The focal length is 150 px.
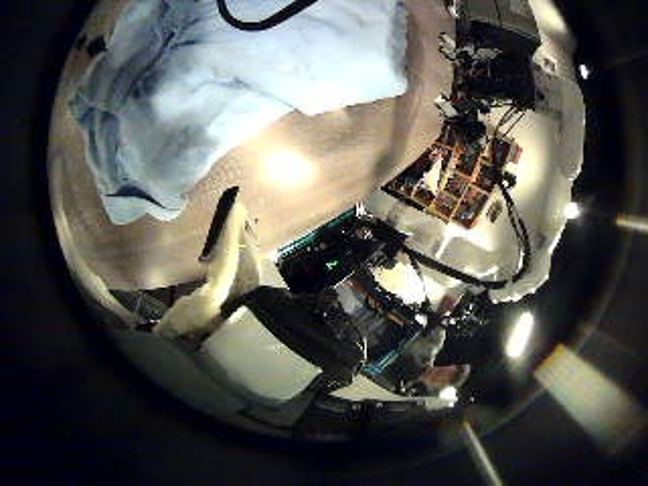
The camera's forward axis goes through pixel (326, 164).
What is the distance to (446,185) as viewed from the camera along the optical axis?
2.006 metres

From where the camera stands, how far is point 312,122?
207mm

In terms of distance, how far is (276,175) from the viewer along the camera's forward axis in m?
0.202

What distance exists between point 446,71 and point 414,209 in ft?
2.071

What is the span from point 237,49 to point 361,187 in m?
0.343

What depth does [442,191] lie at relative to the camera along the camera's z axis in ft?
6.549

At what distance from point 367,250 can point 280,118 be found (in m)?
0.526

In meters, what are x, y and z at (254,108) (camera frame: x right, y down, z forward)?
(-0.066, -0.051, 0.128)

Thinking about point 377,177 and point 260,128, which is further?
point 377,177

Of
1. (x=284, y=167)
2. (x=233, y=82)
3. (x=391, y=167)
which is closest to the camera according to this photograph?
(x=233, y=82)

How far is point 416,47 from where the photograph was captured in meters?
0.292

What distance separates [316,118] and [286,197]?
12.6 cm

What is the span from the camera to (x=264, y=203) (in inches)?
8.09

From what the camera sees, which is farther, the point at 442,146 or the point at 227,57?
the point at 442,146

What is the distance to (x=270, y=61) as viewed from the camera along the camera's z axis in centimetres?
12.0

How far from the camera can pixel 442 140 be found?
190.0 centimetres

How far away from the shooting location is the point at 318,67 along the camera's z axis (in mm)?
156

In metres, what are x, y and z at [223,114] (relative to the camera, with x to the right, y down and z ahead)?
(-0.083, -0.040, 0.106)

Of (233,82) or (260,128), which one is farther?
(260,128)

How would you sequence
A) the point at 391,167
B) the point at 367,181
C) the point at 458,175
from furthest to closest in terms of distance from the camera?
the point at 458,175 > the point at 391,167 > the point at 367,181

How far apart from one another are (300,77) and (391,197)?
50.2 cm

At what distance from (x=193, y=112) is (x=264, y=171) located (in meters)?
0.112

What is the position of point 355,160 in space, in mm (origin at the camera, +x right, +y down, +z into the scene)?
(58, -6, 303)
